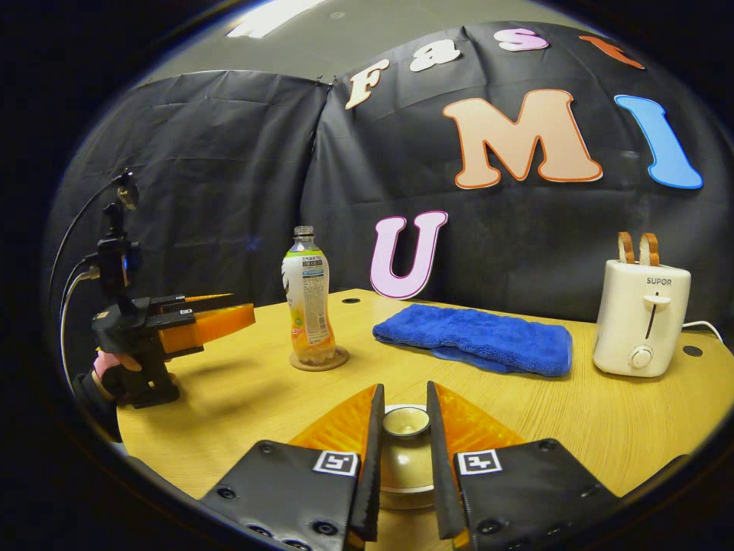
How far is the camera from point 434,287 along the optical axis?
28.67 inches

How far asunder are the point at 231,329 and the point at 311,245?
166mm

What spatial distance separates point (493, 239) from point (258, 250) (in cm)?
86.2

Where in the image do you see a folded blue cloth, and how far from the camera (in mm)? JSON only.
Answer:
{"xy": [477, 337], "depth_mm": 324}

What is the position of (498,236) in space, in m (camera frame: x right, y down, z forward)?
(0.325, -0.115, 0.540)

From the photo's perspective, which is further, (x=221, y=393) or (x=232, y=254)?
(x=232, y=254)

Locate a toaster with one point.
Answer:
[641, 318]

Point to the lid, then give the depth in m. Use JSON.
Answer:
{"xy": [405, 421], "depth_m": 0.107}

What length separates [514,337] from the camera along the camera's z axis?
0.987 feet

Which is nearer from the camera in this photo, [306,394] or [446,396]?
[446,396]

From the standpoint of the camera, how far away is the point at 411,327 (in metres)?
0.412

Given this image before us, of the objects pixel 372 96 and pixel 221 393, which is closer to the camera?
pixel 221 393

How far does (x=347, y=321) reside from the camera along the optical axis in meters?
0.568

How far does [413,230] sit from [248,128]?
0.909 metres

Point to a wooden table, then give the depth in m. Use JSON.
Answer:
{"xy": [240, 398], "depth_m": 0.247}

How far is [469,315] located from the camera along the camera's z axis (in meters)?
0.436

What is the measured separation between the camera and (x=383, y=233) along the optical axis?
33.95 inches

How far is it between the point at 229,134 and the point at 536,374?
1.309m

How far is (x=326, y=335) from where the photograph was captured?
0.348 m

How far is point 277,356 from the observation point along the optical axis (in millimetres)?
383

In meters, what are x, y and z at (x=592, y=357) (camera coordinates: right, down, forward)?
(0.321, 0.136, 0.223)

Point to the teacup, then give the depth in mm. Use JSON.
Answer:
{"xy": [405, 466], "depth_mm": 82}
